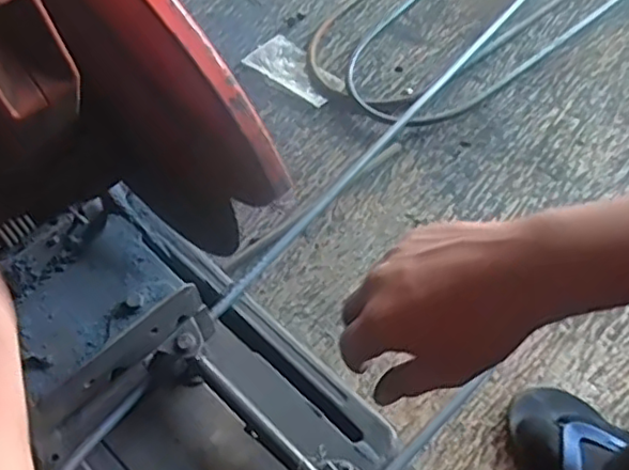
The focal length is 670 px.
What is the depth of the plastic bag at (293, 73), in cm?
97.4
